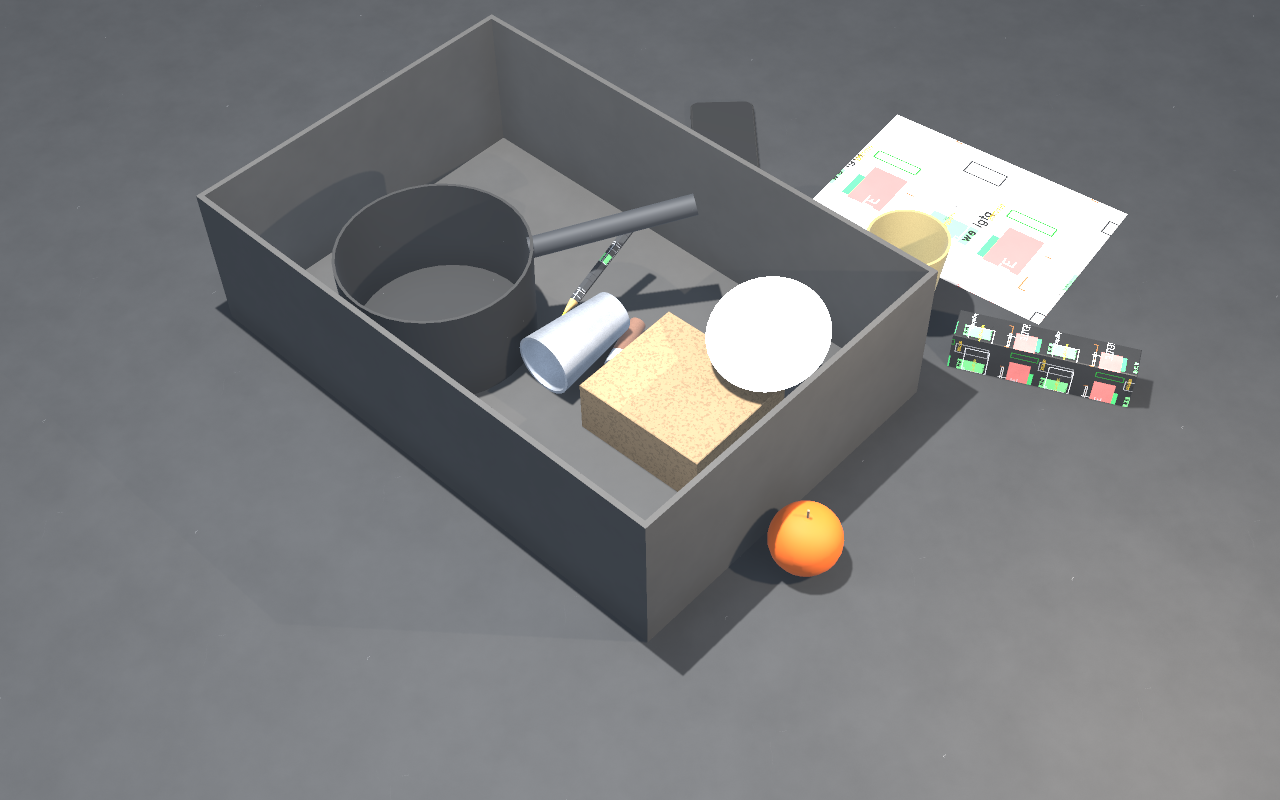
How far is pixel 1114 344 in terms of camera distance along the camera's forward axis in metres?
1.58

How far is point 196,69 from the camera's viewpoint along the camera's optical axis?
1.97 meters

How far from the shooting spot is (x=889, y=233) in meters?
1.64

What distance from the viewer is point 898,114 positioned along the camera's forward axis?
1892mm

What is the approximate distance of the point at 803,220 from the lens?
5.132ft

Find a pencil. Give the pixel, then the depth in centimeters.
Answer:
[596,271], 162.2 centimeters

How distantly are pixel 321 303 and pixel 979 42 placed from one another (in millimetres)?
941

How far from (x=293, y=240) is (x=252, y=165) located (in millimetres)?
122

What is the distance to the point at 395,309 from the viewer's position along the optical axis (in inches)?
66.21

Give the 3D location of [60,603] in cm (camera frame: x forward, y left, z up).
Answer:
(145.2, 52.9, -18.6)

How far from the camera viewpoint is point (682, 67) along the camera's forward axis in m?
1.96

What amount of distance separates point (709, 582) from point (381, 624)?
0.30 m

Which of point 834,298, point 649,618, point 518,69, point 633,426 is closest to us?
point 649,618

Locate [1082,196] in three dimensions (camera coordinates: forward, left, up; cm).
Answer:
(179.2, -49.8, 22.9)

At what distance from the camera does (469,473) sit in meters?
1.48

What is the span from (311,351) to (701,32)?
715mm

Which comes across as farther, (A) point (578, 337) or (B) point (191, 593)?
(A) point (578, 337)

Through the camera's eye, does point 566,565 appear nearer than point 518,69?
Yes
